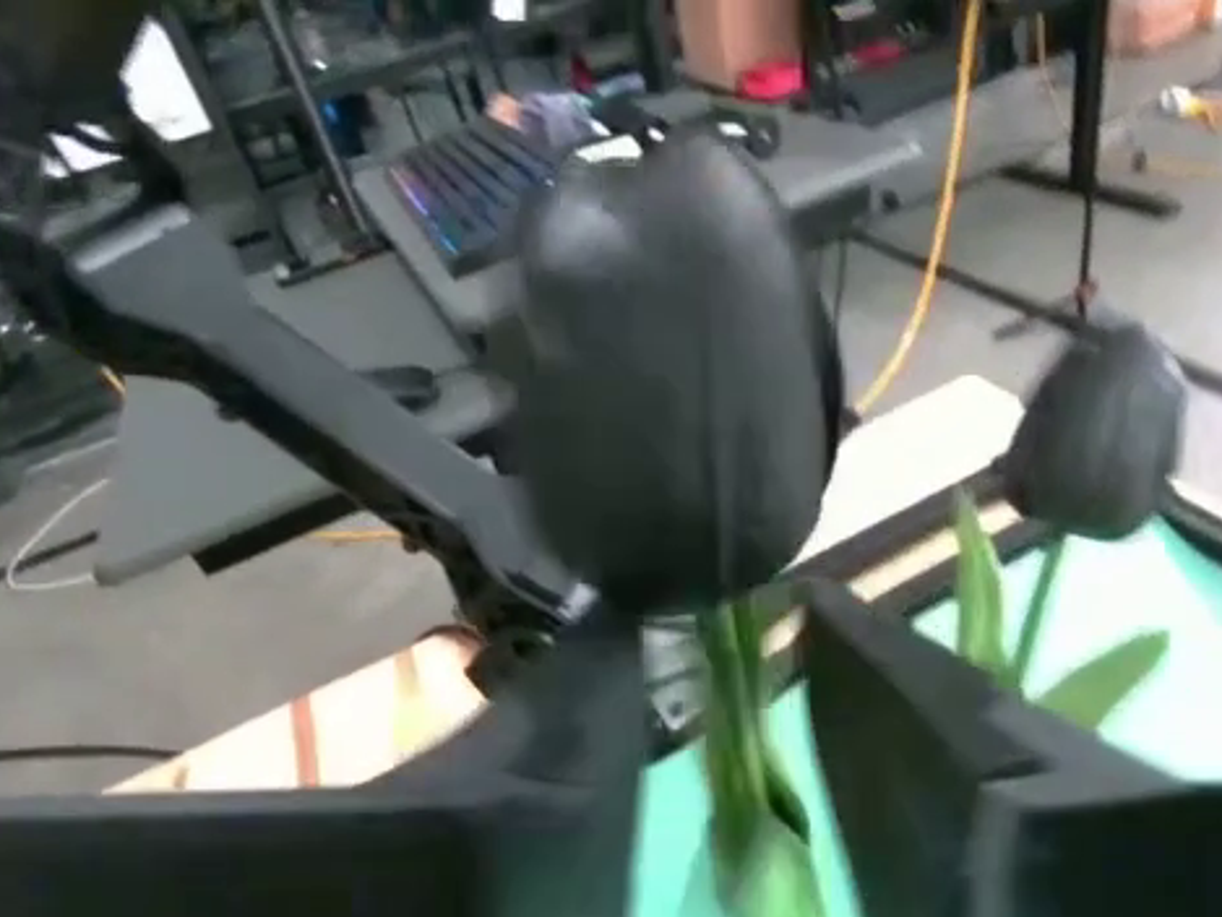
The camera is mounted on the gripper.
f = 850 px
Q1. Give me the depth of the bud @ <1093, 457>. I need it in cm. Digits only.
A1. 16.0

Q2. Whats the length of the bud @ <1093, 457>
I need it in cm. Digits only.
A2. 4.1

